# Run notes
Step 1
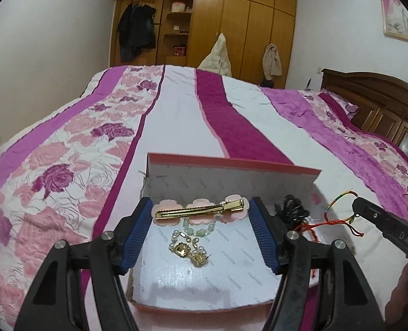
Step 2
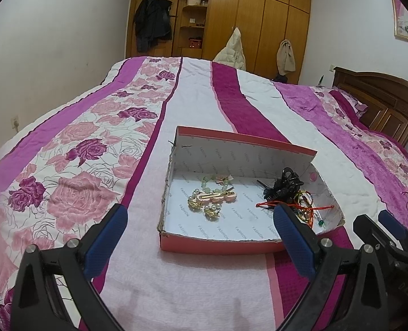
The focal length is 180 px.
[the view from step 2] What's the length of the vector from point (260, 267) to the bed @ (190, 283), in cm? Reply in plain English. Between point (260, 267) and the bed @ (190, 283), the distance is 9.1 cm.
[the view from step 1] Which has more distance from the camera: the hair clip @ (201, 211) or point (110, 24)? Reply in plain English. Out of point (110, 24) and the hair clip @ (201, 211), the one further from the camera is point (110, 24).
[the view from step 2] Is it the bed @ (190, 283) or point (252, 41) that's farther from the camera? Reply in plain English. Comparing point (252, 41) and the bed @ (190, 283), the more distant object is point (252, 41).
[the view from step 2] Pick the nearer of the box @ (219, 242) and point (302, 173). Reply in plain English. Checking the box @ (219, 242) against point (302, 173), the one with less depth is the box @ (219, 242).
